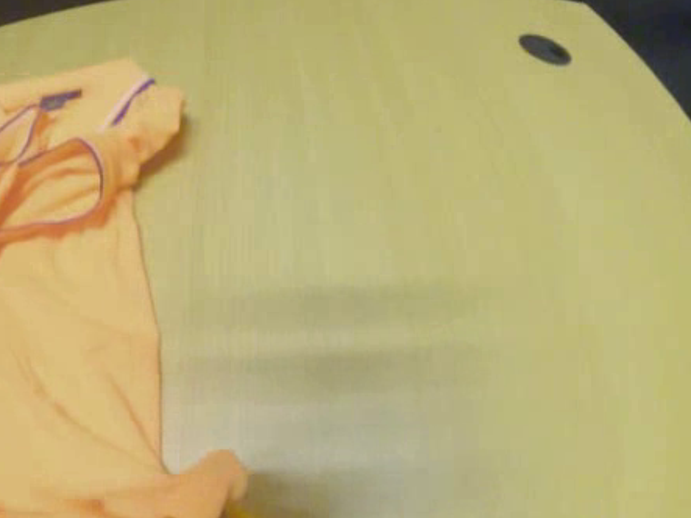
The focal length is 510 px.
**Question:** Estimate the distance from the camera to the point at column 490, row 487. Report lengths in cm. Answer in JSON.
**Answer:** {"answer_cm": 21}

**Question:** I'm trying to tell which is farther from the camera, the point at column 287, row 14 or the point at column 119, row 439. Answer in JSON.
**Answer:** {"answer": "point at column 287, row 14"}

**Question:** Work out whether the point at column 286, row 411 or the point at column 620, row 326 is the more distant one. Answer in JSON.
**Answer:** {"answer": "point at column 620, row 326"}

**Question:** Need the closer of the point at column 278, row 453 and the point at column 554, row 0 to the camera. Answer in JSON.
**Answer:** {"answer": "point at column 278, row 453"}

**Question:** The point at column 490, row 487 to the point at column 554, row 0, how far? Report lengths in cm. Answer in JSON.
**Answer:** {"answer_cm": 60}

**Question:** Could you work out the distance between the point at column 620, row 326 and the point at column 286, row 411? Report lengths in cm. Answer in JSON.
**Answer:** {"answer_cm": 20}

